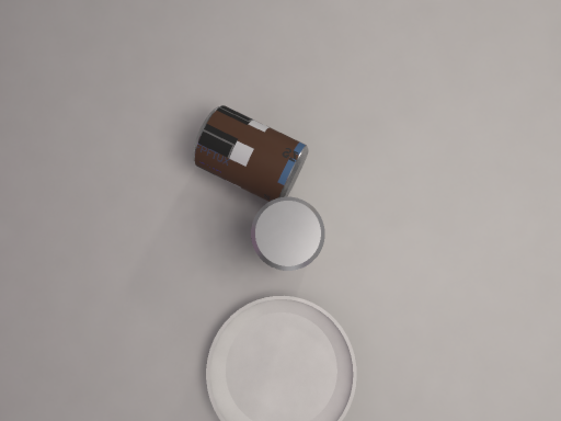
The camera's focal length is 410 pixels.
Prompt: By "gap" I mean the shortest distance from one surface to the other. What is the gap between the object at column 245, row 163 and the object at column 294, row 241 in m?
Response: 0.005 meters

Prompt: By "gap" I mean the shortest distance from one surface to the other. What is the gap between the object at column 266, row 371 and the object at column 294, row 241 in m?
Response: 0.029 meters

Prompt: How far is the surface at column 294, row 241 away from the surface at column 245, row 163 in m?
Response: 0.109 meters

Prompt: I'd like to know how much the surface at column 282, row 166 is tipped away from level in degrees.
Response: 5 degrees

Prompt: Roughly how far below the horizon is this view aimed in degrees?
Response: 83 degrees

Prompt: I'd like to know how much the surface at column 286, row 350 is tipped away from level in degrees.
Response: 0 degrees

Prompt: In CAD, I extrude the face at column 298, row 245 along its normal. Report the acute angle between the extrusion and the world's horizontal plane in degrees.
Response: 90 degrees

